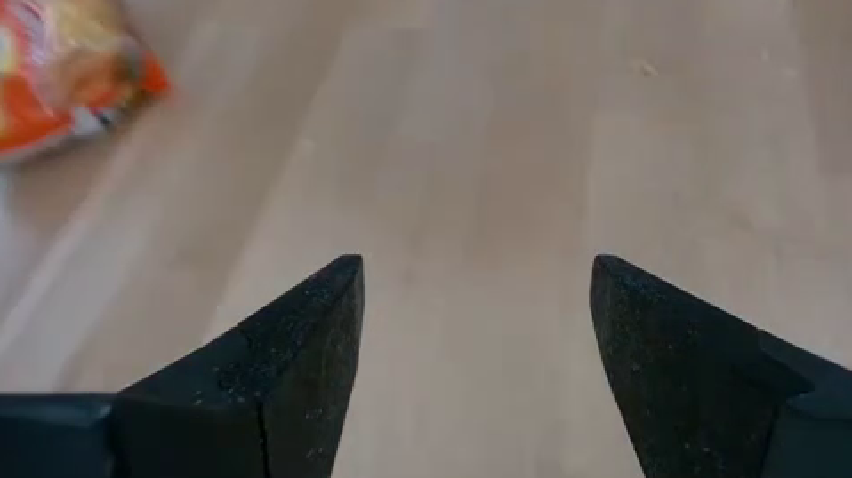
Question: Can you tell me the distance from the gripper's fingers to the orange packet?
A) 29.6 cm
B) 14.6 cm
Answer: A)

